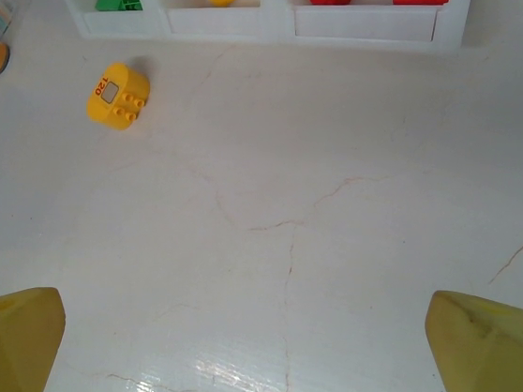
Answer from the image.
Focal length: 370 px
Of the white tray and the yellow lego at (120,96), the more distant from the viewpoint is the yellow lego.
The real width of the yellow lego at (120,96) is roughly 1.9 in.
